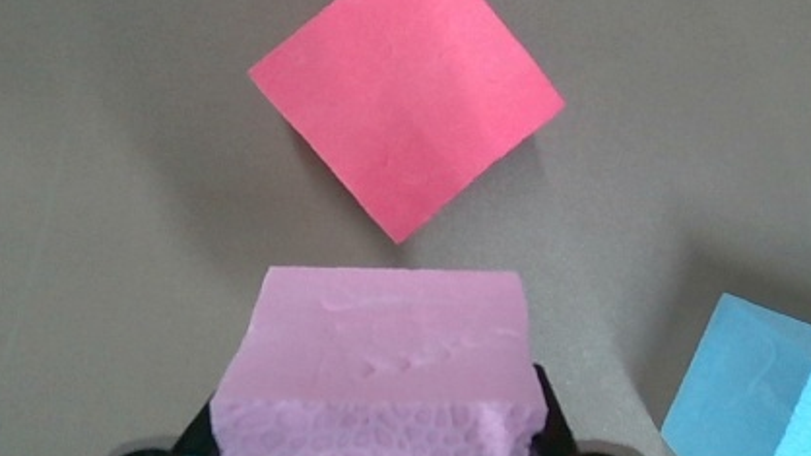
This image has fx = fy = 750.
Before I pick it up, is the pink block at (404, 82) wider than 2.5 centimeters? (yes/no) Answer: yes
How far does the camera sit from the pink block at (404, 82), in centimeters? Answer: approx. 19.7 centimeters
